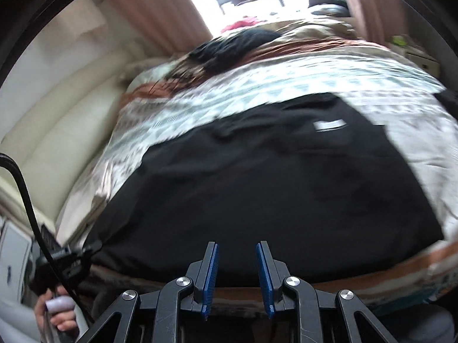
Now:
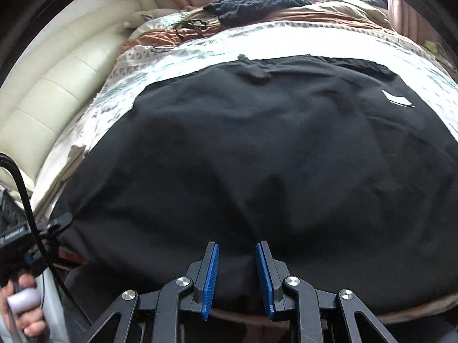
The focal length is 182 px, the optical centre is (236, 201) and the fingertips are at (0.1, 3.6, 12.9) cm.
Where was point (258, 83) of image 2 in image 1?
[225, 142]
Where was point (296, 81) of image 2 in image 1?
[250, 135]
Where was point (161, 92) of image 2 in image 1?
[161, 153]
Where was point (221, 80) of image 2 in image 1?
[201, 141]
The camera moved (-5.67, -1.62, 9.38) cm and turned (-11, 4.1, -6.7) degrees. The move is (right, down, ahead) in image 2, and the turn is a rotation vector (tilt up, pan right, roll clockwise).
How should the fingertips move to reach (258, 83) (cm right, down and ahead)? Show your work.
Match in image 1: (225, 142)
Lens distortion: too large to triangulate
Depth: about 19.4 cm
Right of the camera: about 2.9 cm
Down from the camera: about -15.0 cm
Offset = (right, down, depth) - fingertips = (2.9, -15.0, 19.4) - (0.1, 3.6, 12.9) = (2.8, -18.6, 6.5) cm
If I closed now, would that point be between the fingertips? no
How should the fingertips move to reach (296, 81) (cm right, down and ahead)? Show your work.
Match in image 1: (250, 135)
Lens distortion: too large to triangulate
Depth: about 18.5 cm
Right of the camera: about 7.8 cm
Down from the camera: about -15.4 cm
Offset = (right, down, depth) - fingertips = (7.8, -15.4, 18.5) - (0.1, 3.6, 12.9) = (7.7, -19.0, 5.6) cm
If I closed now, would that point be between the fingertips? no
